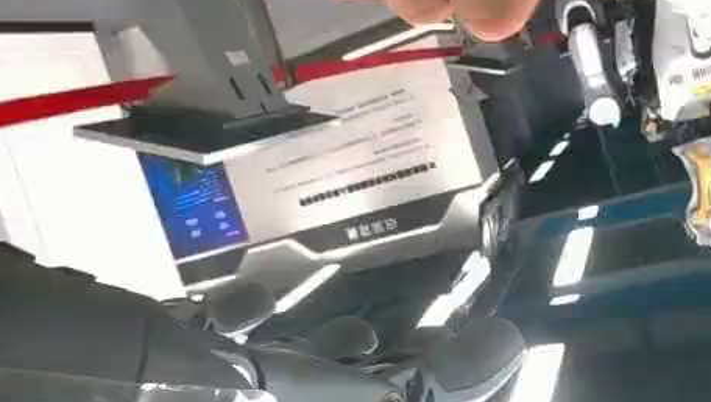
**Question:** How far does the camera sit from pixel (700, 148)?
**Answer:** around 183.4 cm

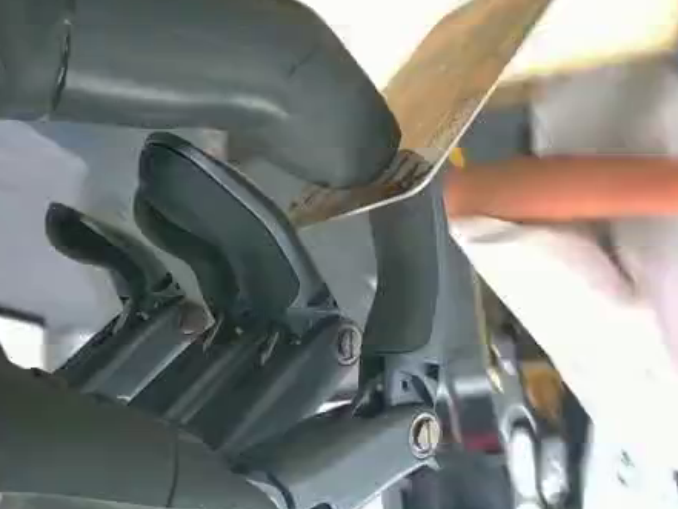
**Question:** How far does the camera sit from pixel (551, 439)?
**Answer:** around 205.0 cm

